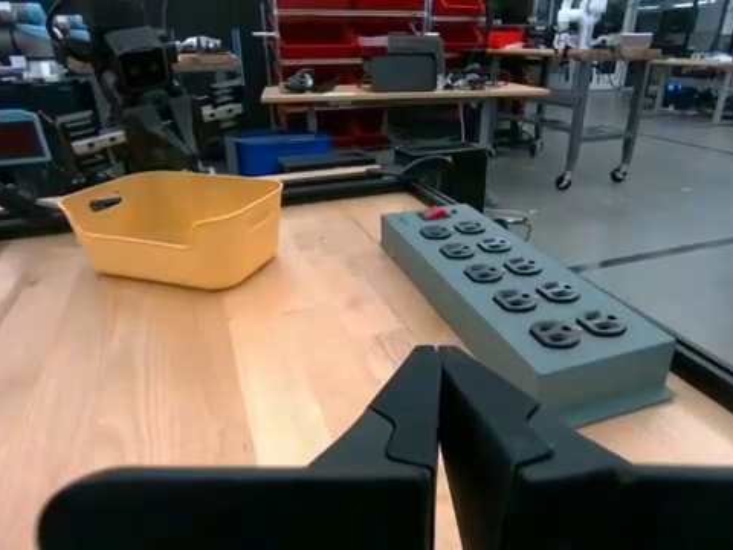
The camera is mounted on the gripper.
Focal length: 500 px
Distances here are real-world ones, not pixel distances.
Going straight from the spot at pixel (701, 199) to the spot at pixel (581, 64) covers 1.25 m.
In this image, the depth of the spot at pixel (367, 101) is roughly 2.83 m.
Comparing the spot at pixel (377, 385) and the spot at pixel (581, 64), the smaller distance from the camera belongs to the spot at pixel (377, 385).
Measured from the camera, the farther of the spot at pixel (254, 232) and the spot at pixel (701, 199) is the spot at pixel (701, 199).
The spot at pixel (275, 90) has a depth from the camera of 2.98 m.
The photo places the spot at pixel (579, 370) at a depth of 0.30 m.
